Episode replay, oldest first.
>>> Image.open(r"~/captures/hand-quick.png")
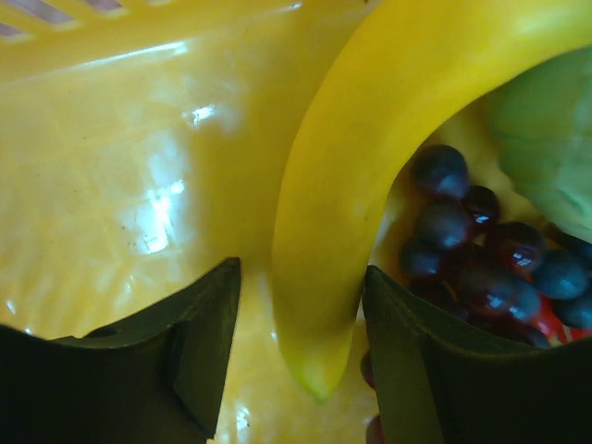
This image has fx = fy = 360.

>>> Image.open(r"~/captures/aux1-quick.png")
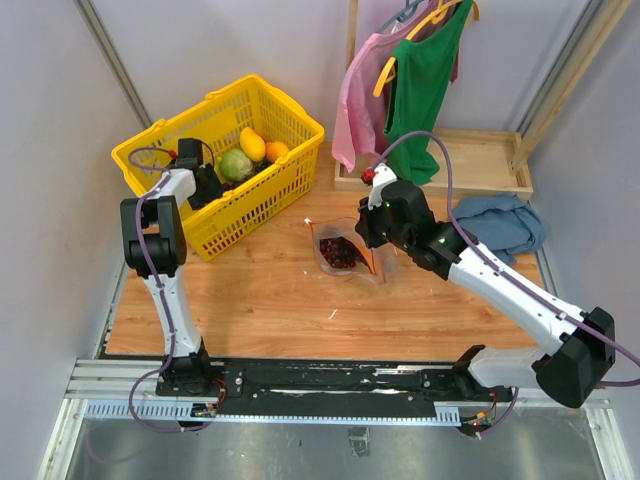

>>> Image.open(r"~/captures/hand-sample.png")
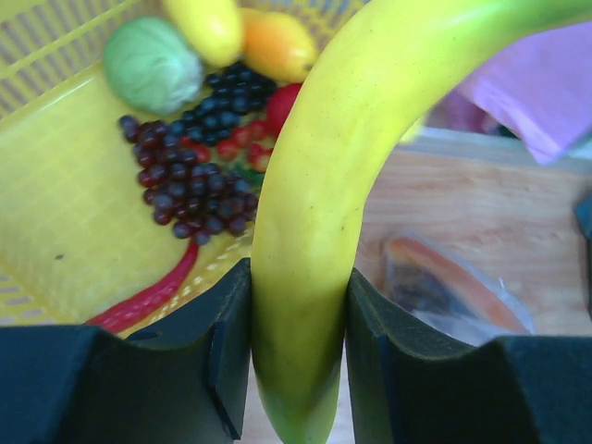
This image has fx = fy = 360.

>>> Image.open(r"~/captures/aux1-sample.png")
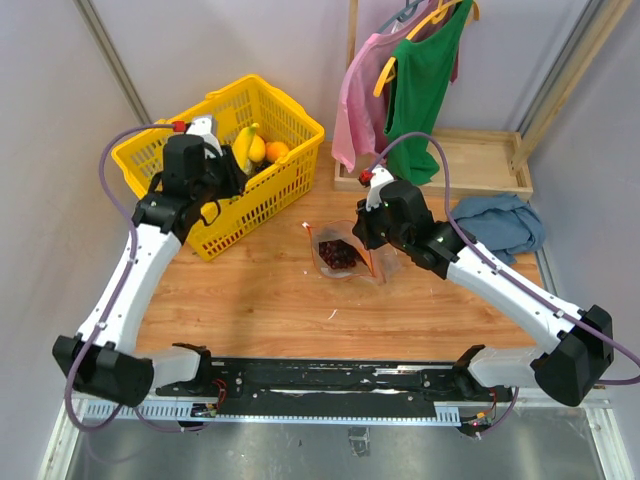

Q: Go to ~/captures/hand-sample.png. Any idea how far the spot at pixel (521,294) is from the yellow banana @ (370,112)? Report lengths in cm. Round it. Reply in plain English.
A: It's about 53 centimetres.
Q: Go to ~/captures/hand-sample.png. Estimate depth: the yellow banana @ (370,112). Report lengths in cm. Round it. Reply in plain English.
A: 10 centimetres from the camera.
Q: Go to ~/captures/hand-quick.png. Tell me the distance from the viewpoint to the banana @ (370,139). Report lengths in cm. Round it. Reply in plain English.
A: Looks like 10 centimetres.
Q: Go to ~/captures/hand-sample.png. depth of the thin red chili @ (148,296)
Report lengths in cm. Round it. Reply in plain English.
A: Close to 37 centimetres.
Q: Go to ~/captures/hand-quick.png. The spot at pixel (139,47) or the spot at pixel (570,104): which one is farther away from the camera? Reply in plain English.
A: The farther one is the spot at pixel (139,47).
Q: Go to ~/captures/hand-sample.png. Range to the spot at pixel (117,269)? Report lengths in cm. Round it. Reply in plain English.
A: The spot at pixel (117,269) sits about 38 centimetres away.
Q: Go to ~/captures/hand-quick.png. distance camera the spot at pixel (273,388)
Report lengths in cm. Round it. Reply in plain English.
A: About 18 centimetres from the camera.
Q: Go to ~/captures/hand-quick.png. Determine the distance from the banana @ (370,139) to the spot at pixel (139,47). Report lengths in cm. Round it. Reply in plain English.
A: Somewhere around 8 centimetres.
